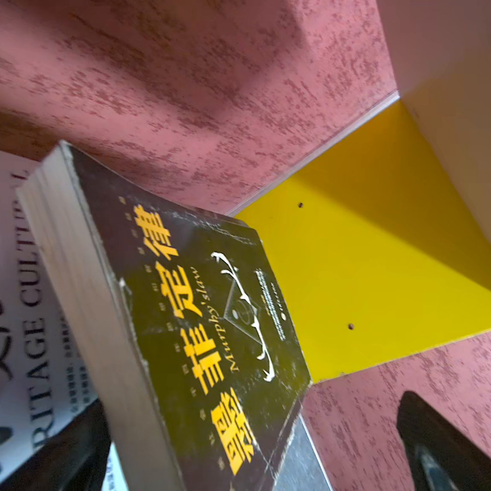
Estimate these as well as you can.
left/right shift for the black book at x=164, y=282: left by 3.6 centimeters
axial distance tip to the black book: 3.1 centimeters
Up or down in image to aim the jaws at the black book: up
